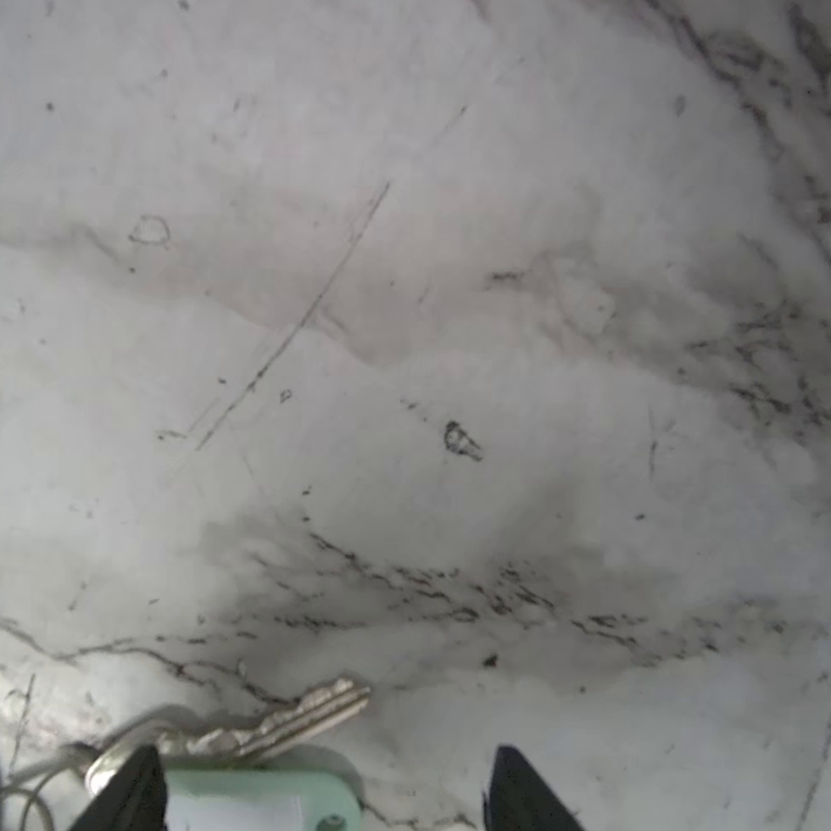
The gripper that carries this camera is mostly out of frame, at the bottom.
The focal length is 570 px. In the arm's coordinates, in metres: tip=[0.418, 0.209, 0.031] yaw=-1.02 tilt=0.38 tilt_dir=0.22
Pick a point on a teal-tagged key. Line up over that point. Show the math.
Teal-tagged key: pixel (254, 824)
Spot straight below the gripper: (314, 722)
Offset right in the picture ≈ -0.011 m
Offset up in the picture ≈ -0.020 m
Picture right, in the arm's axes = (cos(yaw), sin(yaw)) = (cos(-1.02), sin(-1.02)) = (0.523, -0.852)
Picture up, in the arm's axes = (-sin(yaw), cos(yaw)) = (0.852, 0.523)
Move = offset right × picture right + offset up × picture up = -0.011 × (0.523, -0.852) + (-0.020) × (0.852, 0.523) = (-0.023, -0.001) m
New position = tip + move = (0.418, 0.209) + (-0.023, -0.001) = (0.395, 0.208) m
Distance to move = √((-0.023)² + (-0.001)²) = 0.023 m
Already lined up (within 0.02 m)? 0.023 ≥ 0.02, so no
